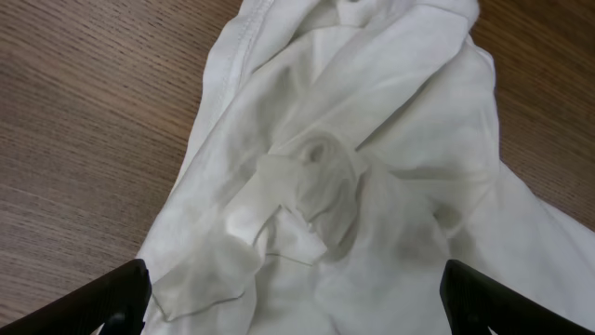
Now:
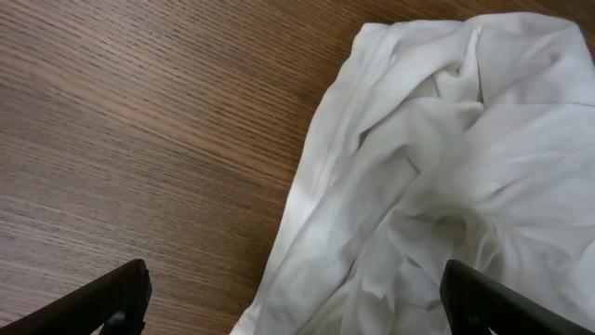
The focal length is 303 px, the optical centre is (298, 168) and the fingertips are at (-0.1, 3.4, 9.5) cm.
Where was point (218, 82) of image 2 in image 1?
[198, 71]
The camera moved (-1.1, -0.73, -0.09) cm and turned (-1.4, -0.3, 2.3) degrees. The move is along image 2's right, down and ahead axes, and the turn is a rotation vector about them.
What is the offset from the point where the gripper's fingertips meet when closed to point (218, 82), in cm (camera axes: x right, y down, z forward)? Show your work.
Match in image 1: (198, 71)
Lens distortion: small
Without the rotation = (198, 71) rotated by (1.4, 0.3, -2.3) degrees = (195, 67)
Disparity in x = 195 - 218 = -23 px
Pixels from centre = 195 - 298 = -103 px
Depth = (focal length * move right - pixels from centre * move ahead) / disparity = (303 * (-1.1) - (-103) * (-0.09)) / (-23) = (-333.3 - 9.27) / (-23) = -342.57 / (-23) = 14.9 cm
Right of the camera = (x - centre x) * depth / focal length = (218 - 298) * 14.9 / 303 = -3.9 cm
Down from the camera = (y - centre y) * depth / focal length = (82 - 168) * 14.9 / 303 = -4.2 cm
Offset = (right, down, depth) - fingertips = (-3.9, -4.2, 14.9) - (-0.1, 3.4, 9.5) = (-3.8, -7.6, 5.4) cm
Between the fingers? no
